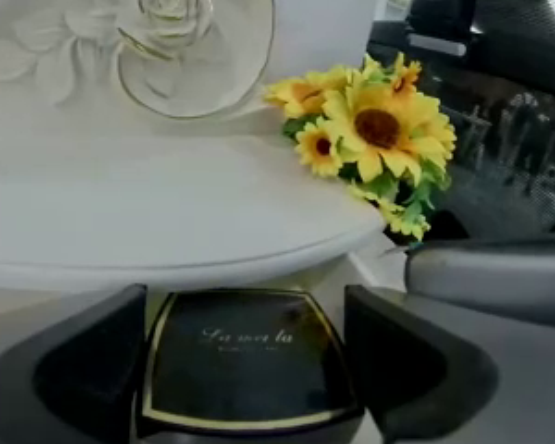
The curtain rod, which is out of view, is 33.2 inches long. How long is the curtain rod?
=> 33.2 inches
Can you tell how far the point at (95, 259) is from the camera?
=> 9.8cm
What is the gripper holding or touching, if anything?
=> It seems to have a black item with a gold border between its fingers.
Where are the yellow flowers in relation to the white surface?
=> At its right edge.
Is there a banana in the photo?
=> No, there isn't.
